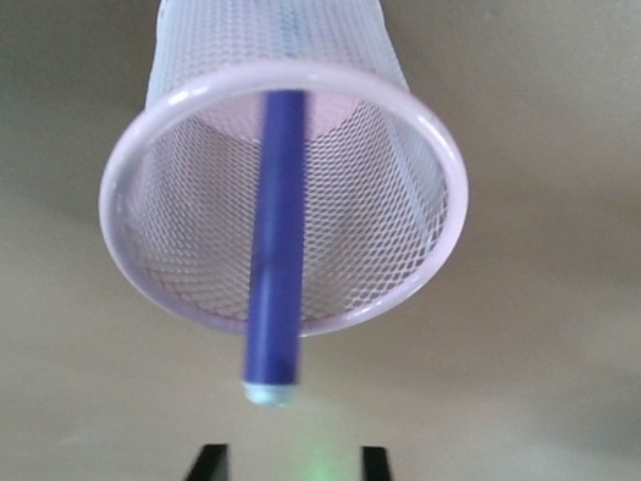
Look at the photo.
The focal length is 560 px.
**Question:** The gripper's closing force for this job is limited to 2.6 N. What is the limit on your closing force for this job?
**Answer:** My closing force is limited to 2.6 N.

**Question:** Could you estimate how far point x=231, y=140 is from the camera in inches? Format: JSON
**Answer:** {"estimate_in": 8.6}

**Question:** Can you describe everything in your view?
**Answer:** A pale pink or white mesh cup lies on its side on a plain beige-grey surface, with its open rim facing me. A blue-purple pen or marker with a pale tip sticks out of the cup. Two dark gripper tips and a faint green glow show at the bottom edge.

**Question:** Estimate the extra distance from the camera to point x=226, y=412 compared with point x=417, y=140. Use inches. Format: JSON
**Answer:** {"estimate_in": 8.8}

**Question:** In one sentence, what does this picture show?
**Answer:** It shows a blue-purple pen or marker poking out of a pale mesh cup, seen from just above a gripper's dark fingertips.

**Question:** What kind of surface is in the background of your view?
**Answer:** It is a plain, smooth-looking beige-grey surface.

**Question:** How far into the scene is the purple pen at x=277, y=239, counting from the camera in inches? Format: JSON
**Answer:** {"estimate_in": 5.6}

